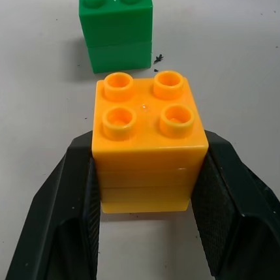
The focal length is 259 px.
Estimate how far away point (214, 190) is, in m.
0.066
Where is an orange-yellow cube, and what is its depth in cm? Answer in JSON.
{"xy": [148, 139], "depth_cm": 7.0}
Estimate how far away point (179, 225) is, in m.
0.090
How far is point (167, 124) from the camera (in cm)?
6.9
